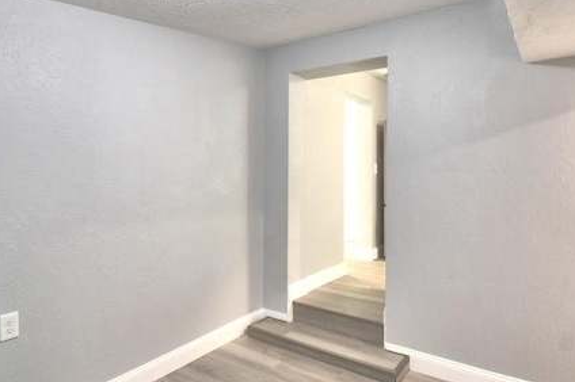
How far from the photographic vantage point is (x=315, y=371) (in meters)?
2.74

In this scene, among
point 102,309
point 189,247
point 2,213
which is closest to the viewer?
point 2,213

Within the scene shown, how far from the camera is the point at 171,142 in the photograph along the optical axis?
108 inches

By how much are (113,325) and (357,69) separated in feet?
8.29

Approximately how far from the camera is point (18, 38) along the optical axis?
198 cm

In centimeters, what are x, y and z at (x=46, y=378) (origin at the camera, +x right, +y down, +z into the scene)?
(-132, 102, 217)

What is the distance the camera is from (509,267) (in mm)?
2326

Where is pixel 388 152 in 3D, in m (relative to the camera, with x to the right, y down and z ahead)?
(0.71, -0.28, 2.71)

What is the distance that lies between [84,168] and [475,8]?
2.54 meters

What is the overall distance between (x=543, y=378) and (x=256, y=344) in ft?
6.34

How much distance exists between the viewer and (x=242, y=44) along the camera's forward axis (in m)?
3.15

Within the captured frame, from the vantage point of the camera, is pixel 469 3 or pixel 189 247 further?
pixel 189 247

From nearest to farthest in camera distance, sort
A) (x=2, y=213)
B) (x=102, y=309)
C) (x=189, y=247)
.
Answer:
1. (x=2, y=213)
2. (x=102, y=309)
3. (x=189, y=247)

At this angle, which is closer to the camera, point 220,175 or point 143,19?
point 143,19

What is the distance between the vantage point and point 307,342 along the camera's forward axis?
299 cm

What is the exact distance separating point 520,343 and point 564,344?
0.22m

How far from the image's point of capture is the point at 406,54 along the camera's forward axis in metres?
2.59

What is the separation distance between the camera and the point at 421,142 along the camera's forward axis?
258cm

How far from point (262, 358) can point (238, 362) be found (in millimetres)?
182

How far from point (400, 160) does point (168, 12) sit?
1796 mm

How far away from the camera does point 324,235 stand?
13.2 feet

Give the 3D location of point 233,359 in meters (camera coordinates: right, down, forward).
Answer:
(-0.39, 1.24, 2.92)
